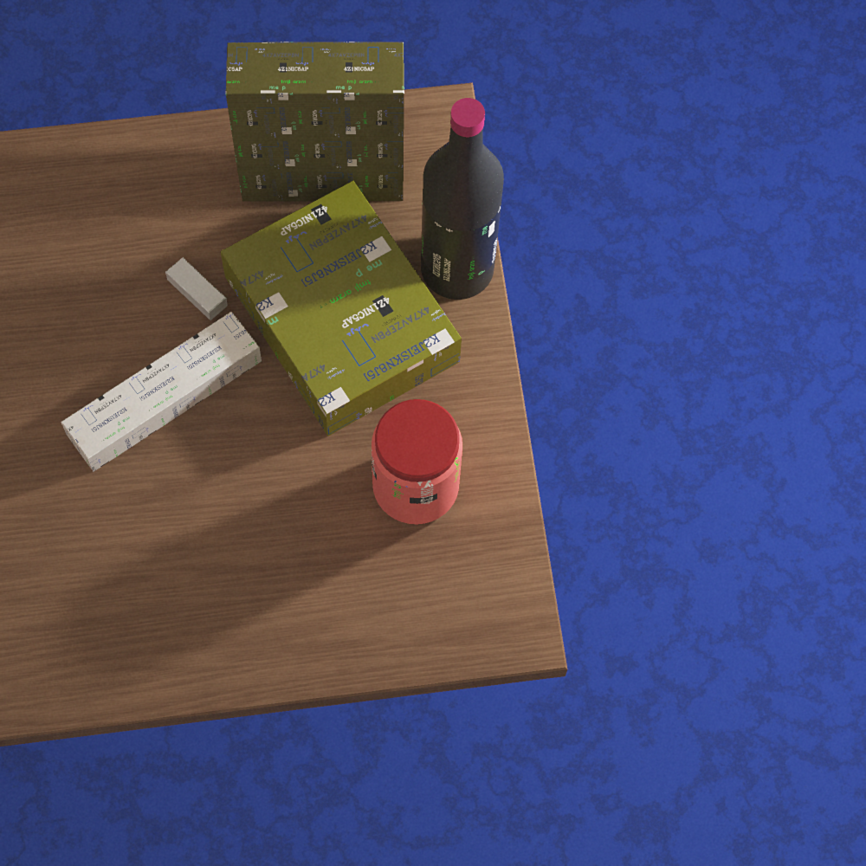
Query: Say the depth of the point at <54, 357>.
[A] 3.2 feet
[B] 0.9 feet
[C] 1.7 feet
[D] 6.2 feet
Result: [D]
Query: For the bottle @ <461, 208> and the point at <590, 790>, which is farther from the camera?
[A] the point at <590, 790>
[B] the bottle @ <461, 208>
Result: [A]
Query: Say the depth of the point at <175, 393>.
[A] 12.1 feet
[B] 6.1 feet
Result: [B]
Query: Is the point at <359, 301> or is the point at <749, 800> the farther one from the camera?
[A] the point at <749, 800>
[B] the point at <359, 301>
Result: [A]
